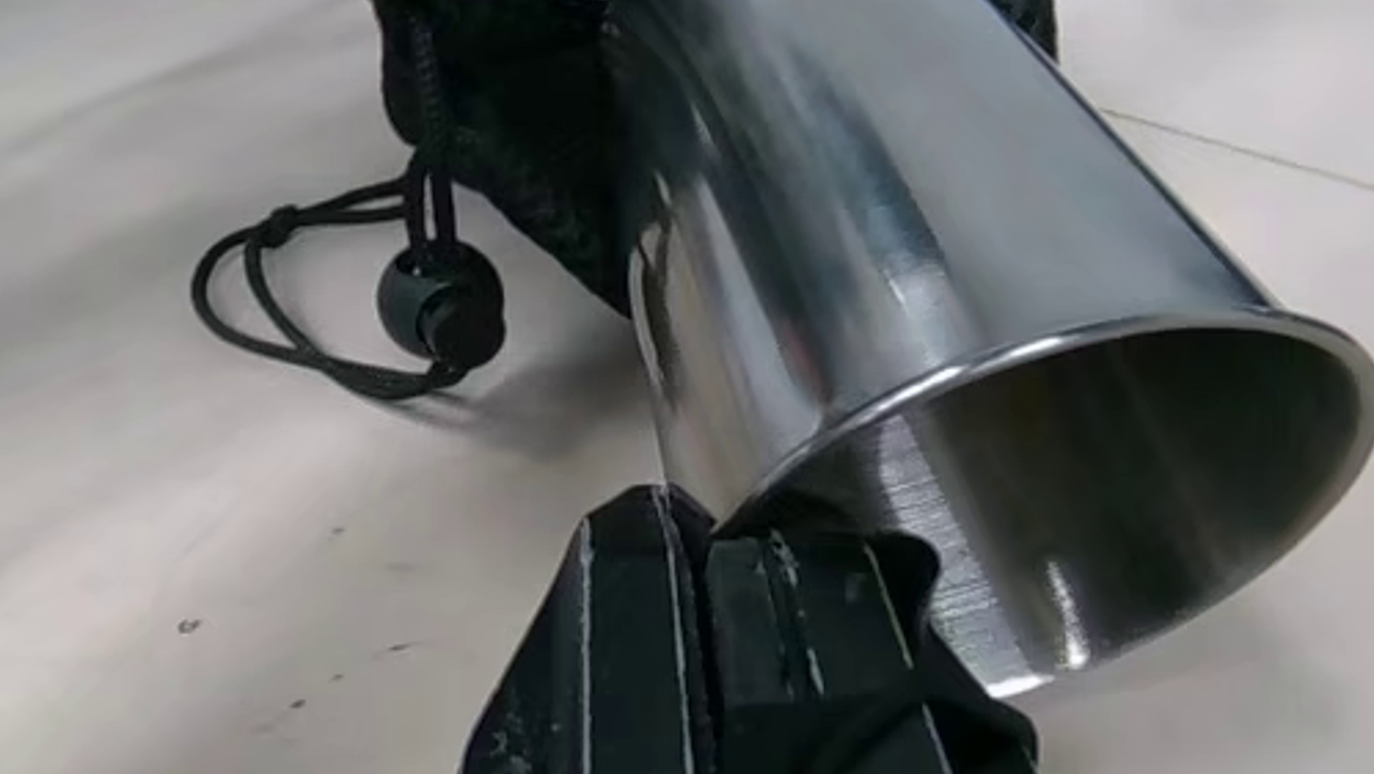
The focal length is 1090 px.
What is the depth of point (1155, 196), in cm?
8.3
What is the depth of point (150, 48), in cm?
24.8
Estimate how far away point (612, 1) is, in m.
0.118
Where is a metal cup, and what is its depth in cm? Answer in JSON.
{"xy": [876, 183], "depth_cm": 8.5}
